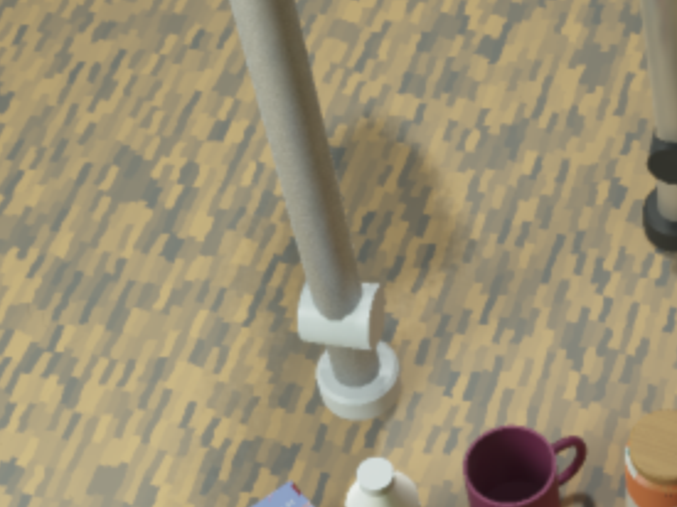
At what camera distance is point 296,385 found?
167.2cm

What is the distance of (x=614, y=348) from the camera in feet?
5.390

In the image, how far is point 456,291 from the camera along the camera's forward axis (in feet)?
5.611

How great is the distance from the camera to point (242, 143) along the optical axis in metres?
1.865
